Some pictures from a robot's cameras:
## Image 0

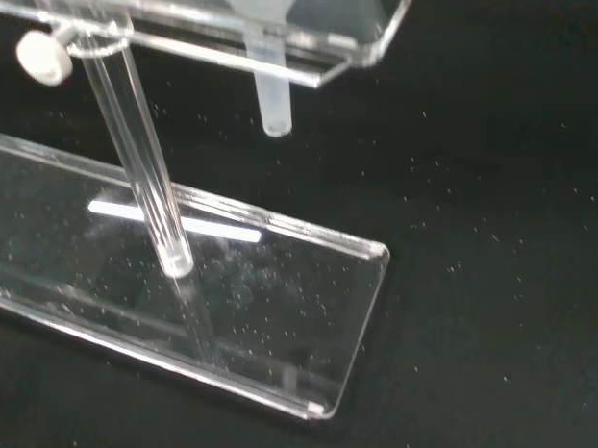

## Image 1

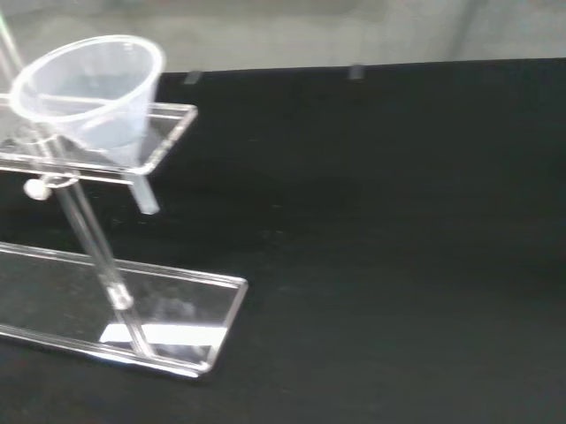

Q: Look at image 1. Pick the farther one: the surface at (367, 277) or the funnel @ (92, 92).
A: the surface at (367, 277)
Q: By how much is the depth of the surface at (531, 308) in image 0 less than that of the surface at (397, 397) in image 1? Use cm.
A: 9.7 centimeters
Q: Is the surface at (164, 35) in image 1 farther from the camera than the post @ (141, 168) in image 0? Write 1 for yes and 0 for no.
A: 1
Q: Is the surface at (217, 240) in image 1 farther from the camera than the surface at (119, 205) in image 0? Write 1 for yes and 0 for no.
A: 1
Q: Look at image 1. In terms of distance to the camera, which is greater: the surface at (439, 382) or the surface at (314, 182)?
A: the surface at (314, 182)
